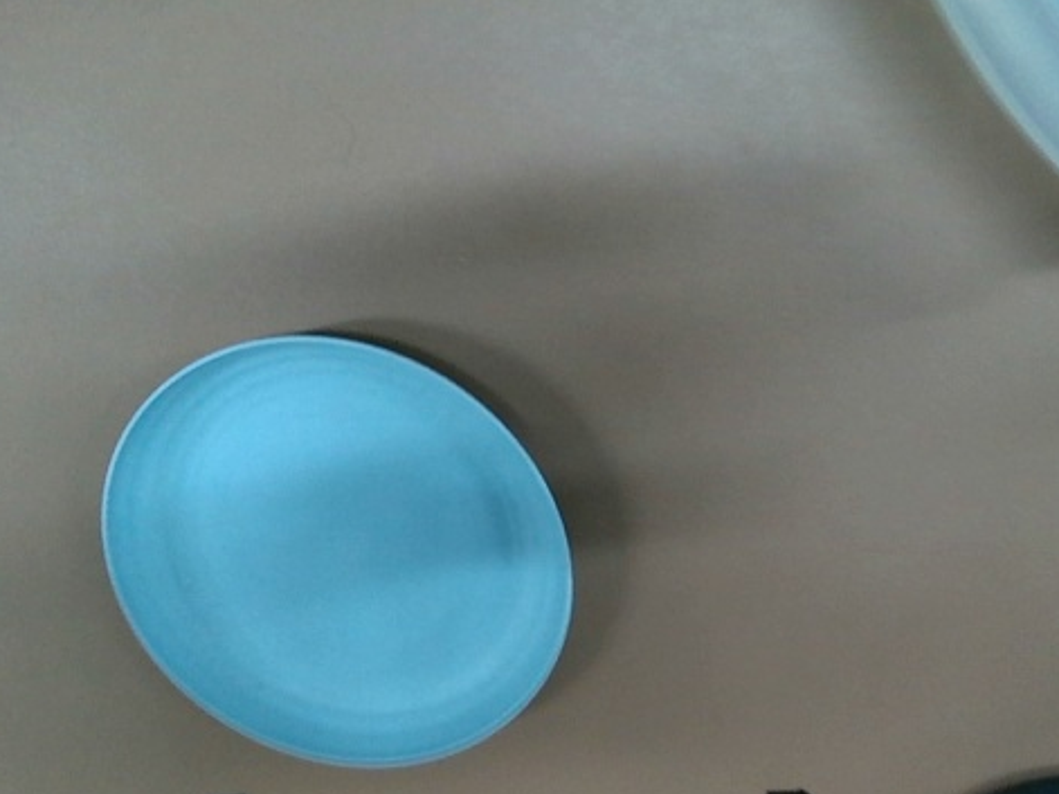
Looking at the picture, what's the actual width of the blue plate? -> Somewhere near 20 centimeters.
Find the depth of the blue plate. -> Estimated at 38 centimeters.
